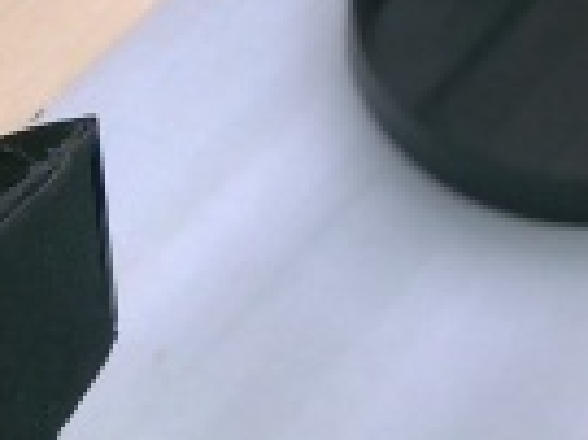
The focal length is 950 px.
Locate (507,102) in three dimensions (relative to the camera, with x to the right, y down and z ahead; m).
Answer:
(0.069, -0.038, 0.297)

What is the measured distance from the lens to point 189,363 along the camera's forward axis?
27.5 centimetres

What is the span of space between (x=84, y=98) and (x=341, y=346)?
12.4 centimetres

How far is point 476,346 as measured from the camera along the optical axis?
0.868 ft

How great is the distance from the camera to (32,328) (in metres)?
0.088

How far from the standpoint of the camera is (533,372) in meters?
0.259

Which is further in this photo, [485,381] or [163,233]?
[163,233]

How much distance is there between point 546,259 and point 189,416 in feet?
0.359

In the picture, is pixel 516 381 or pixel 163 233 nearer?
pixel 516 381

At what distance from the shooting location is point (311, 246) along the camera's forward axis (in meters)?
0.286

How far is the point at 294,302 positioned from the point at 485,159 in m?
0.069

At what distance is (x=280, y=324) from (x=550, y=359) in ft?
0.250

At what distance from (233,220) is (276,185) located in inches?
0.68

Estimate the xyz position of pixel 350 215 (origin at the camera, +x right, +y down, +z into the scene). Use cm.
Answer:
(1.8, -0.2, 28.8)

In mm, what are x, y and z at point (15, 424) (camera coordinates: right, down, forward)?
(-23, 17, 85)

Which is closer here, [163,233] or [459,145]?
[459,145]

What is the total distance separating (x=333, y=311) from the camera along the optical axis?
27.5cm

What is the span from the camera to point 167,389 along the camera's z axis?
0.894 ft

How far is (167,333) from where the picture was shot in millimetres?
280

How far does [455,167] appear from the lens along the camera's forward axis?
27.3 centimetres

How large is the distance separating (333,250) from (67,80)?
0.131m
